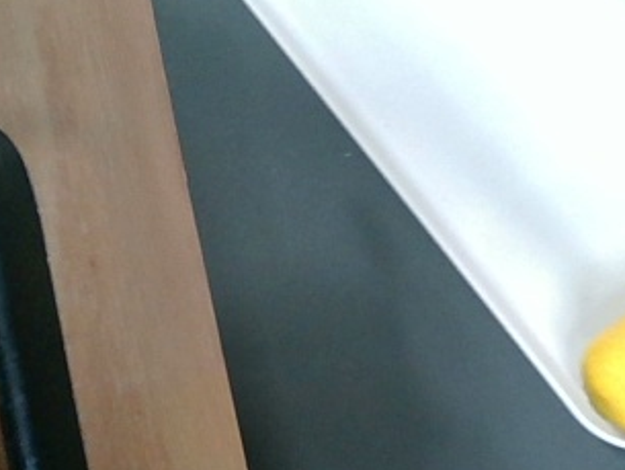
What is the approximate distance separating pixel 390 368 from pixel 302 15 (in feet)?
0.619

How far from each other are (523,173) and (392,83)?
0.262 ft

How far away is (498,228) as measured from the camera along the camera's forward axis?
370 mm

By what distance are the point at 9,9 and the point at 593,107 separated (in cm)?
24.5

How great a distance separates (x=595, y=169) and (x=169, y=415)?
0.223m

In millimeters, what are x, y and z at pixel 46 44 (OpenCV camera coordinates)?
(-76, -54, 226)

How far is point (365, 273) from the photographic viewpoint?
40.6 cm

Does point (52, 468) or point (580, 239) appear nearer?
point (52, 468)

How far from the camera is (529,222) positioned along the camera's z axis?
1.191 ft

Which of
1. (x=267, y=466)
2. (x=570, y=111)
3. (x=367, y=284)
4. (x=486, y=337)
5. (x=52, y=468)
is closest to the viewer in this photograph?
(x=52, y=468)

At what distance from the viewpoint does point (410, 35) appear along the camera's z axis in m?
0.387

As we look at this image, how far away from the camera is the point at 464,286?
0.381 m

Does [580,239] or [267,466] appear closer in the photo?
[580,239]

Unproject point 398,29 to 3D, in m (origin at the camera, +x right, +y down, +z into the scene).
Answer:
(0.042, -0.101, 0.390)

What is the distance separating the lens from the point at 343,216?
0.410 meters

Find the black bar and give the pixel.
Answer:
[33, 374]

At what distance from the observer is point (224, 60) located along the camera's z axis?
0.442m

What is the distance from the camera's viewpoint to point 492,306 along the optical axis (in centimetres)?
36.8
